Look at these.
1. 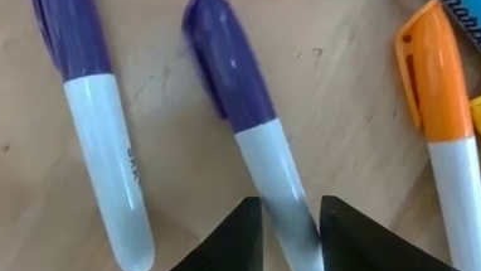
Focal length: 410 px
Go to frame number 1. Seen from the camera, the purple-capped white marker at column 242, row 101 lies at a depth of 10.2 centimeters.
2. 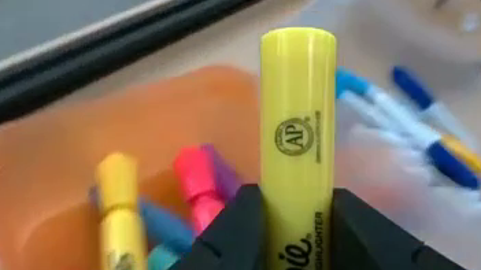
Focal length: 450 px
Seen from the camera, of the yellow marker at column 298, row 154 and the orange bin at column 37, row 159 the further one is the orange bin.
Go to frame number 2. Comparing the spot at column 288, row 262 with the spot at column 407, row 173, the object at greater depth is the spot at column 407, row 173.
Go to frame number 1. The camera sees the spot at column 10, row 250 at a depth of 10.5 centimeters.
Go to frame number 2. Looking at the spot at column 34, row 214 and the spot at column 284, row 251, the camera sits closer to the spot at column 284, row 251.
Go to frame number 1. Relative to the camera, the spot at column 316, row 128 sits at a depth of 11.3 centimeters.
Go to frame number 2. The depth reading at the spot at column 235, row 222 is 8.4 centimeters.
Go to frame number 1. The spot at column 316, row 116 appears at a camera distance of 11.3 centimeters.
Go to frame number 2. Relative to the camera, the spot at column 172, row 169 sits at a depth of 24.9 centimeters.
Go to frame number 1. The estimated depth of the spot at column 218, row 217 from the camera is 11.0 centimeters.
